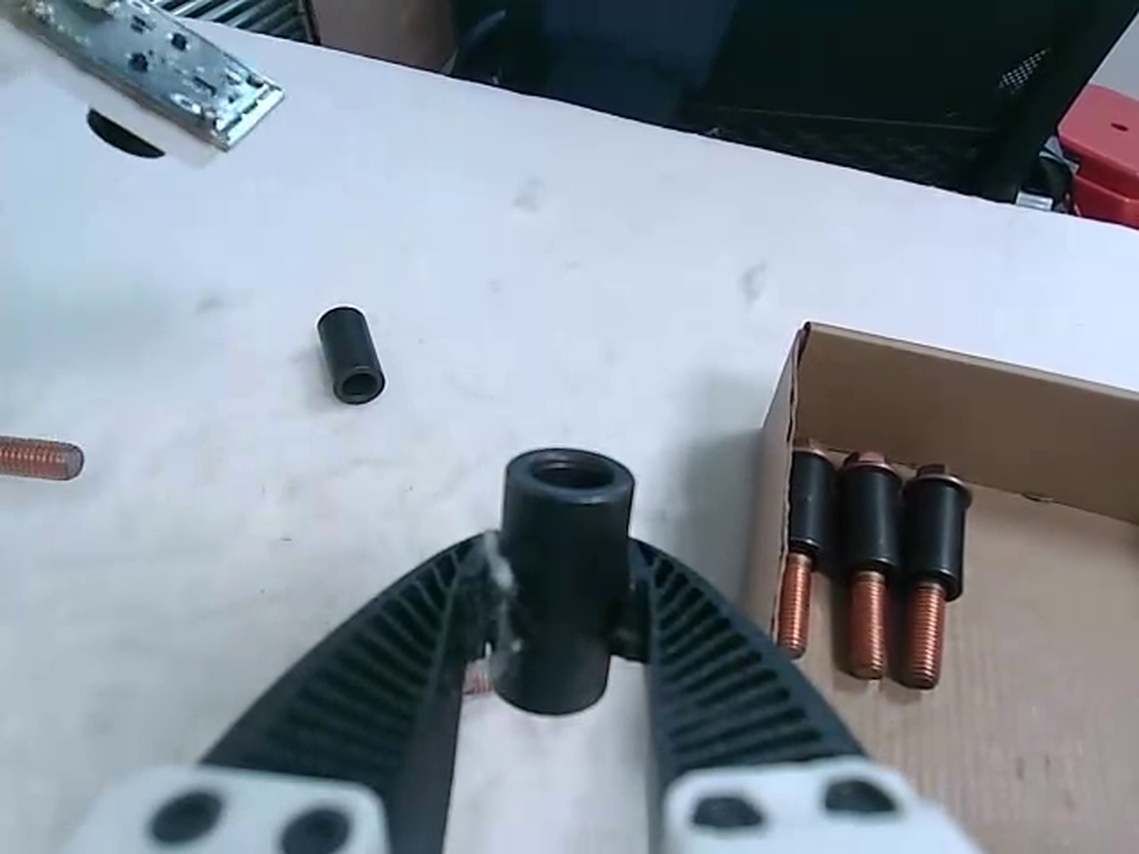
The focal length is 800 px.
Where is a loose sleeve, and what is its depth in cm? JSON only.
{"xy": [351, 356], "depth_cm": 27.2}
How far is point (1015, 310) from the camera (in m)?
0.358
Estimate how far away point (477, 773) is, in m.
0.203
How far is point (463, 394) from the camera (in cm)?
28.9
